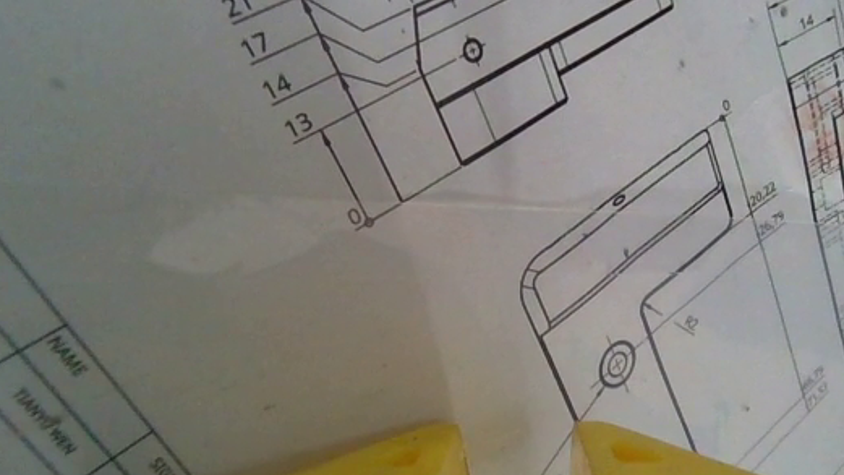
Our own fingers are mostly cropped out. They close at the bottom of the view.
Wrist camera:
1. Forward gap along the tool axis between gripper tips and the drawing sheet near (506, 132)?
0.8in.
